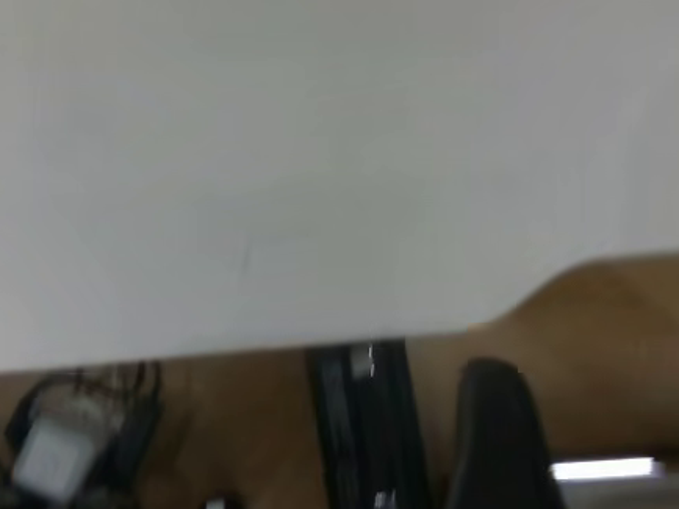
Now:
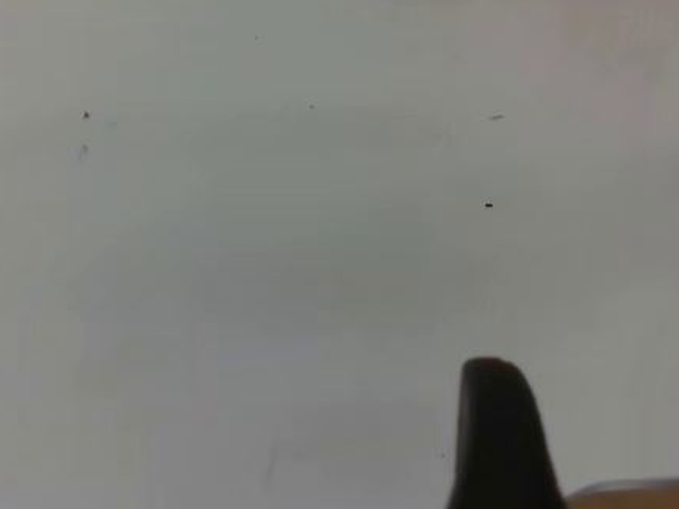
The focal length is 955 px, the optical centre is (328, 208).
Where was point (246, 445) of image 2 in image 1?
[221, 228]
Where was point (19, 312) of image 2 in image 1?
out of view
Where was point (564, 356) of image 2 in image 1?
[563, 124]
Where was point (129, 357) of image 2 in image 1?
[86, 135]
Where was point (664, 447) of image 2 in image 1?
[662, 219]
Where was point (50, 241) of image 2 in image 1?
out of view
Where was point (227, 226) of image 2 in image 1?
out of view
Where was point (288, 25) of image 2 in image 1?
out of view
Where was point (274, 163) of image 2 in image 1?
out of view
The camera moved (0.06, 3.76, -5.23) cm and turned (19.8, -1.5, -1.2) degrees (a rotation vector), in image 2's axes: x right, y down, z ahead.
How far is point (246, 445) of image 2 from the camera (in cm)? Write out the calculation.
Match in image 1: (221, 228)
Lens distortion: small
Corrected for the turn = (221, 228) rotated by (-19.8, 1.5, 1.2) degrees = (236, 572)
Disparity in y = 572 - 445 = 127 px
Pixels from centre = 572 - 208 = 364 px
Depth = (focal length × move down - pixels from centre × move ahead) / disparity = (955 × 3.76 - 364 × (-5.23)) / 127 = (3590.8 - (-1903.72)) / 127 = 5494.52 / 127 = 43.3 cm
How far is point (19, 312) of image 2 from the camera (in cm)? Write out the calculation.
Match in image 1: out of view, so can't triangulate
Depth ≈ 46.3 cm
